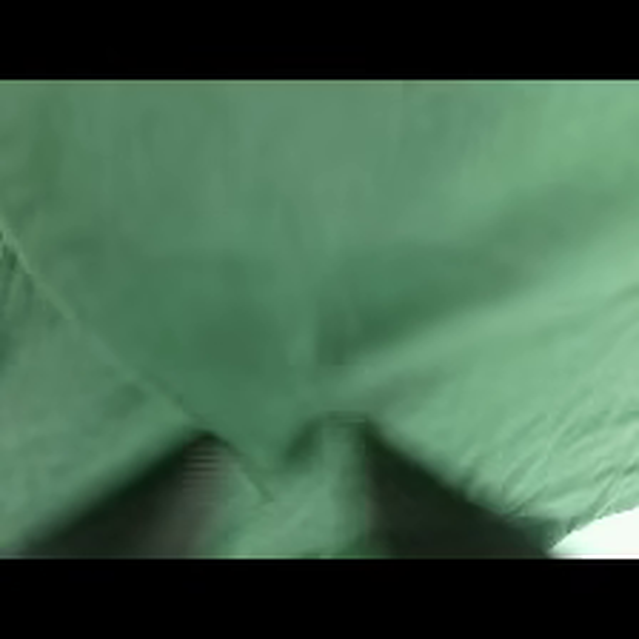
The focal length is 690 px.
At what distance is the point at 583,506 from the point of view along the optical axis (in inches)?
16.26

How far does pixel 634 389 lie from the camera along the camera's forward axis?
1.203 feet
